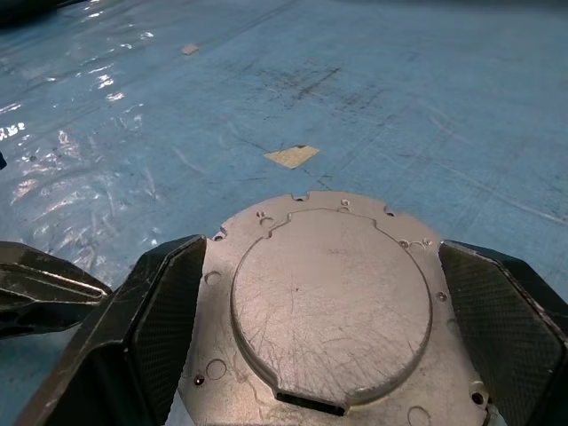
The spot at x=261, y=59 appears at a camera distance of three hundred fifty millimetres.
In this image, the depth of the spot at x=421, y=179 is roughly one hundred ninety-eight millimetres.
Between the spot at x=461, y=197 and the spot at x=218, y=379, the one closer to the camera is the spot at x=218, y=379.
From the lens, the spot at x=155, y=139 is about two hundred seventy-three millimetres away.
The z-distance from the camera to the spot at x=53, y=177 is two hundred fifty-eight millimetres.
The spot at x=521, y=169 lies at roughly one hundred ninety-one millimetres from the camera.
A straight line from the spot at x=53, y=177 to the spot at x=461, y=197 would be two hundred seventy-four millimetres long.
